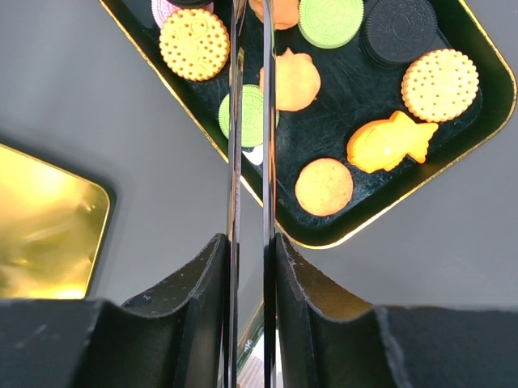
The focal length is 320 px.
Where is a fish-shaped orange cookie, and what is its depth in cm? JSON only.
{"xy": [382, 143], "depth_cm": 21.7}
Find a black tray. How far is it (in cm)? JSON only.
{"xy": [360, 92], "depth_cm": 22.9}
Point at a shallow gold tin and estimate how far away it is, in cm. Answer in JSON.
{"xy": [54, 212], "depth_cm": 27.2}
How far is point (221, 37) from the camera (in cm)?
21.7
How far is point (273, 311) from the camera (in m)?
0.117
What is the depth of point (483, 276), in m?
0.247
